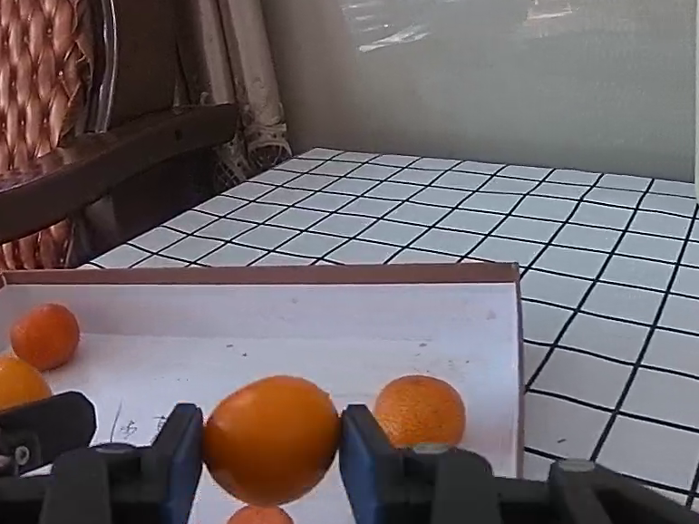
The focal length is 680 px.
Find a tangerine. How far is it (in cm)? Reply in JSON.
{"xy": [270, 440], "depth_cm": 12.7}
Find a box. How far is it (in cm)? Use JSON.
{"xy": [164, 338], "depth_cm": 40.6}
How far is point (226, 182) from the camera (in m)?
0.818
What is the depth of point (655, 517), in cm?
7.1
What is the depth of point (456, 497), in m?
0.081
